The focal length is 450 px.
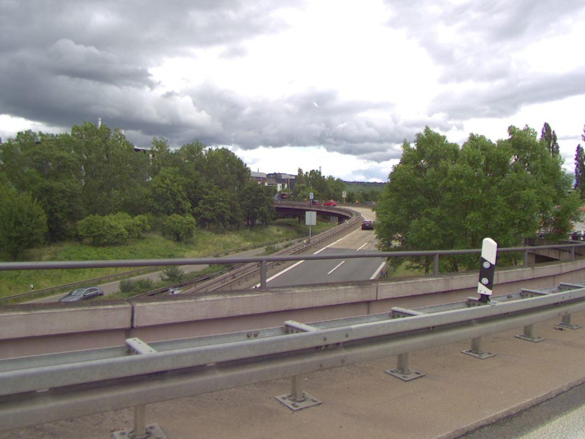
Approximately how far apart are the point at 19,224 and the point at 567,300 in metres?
55.2

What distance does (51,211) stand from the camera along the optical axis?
206ft

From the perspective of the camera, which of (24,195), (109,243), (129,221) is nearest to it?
(24,195)

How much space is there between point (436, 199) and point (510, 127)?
4.15 m

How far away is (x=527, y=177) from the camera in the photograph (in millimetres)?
17906

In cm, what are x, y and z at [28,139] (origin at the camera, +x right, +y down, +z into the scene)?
(-4496, -1316, 7228)

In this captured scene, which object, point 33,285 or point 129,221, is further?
point 129,221

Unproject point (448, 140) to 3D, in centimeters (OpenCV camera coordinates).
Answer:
(693, -341, 2105)

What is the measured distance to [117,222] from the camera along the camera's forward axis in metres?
67.9

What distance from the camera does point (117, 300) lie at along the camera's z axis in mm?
37062

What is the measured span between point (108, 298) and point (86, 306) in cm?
229

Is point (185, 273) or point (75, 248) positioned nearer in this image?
point (185, 273)

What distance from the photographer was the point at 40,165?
6775 cm

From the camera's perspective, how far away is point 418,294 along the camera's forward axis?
637 cm

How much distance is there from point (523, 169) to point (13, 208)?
51.3 meters

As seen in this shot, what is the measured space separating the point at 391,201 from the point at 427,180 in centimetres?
222

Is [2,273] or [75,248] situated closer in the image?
[2,273]

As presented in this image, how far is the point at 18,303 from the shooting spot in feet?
121

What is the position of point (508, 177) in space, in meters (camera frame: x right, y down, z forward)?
(8.06, -1.52, 17.96)

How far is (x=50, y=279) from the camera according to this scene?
45193 mm

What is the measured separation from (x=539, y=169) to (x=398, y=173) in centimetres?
586

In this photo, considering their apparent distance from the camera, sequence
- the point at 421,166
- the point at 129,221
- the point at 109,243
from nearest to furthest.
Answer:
the point at 421,166 → the point at 109,243 → the point at 129,221

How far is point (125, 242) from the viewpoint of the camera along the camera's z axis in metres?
67.9
